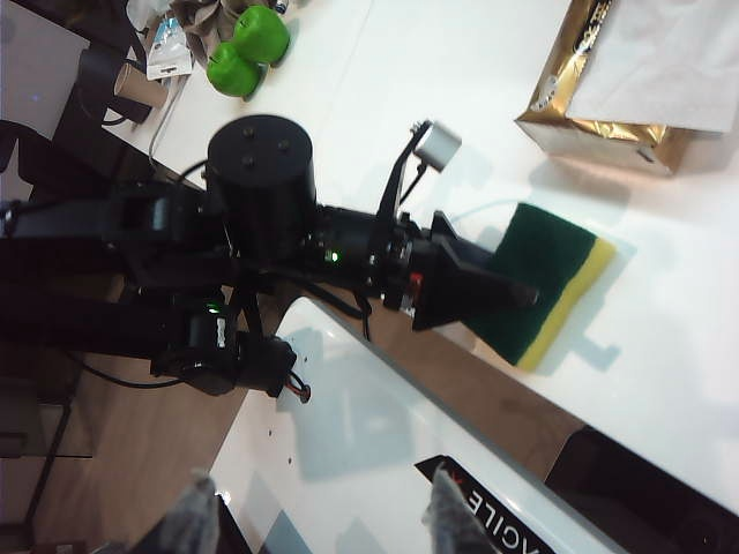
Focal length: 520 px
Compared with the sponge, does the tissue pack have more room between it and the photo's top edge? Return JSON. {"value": "no"}
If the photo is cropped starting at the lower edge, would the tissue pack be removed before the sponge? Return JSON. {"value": "no"}
